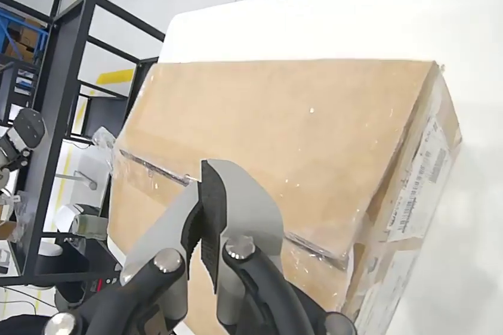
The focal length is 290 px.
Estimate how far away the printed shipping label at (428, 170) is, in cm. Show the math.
True size ≈ 8.3 cm
Edges: (402, 239), (444, 132)
Size in pixels = √((444 - 402)² + (239 - 132)²) = 115 px
Depth = focal length · true size / size in pixels = 290 · 8.3 / 115 = 20.9 cm
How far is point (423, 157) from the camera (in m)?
0.181
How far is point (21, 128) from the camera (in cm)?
34.8
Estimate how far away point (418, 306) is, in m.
0.265
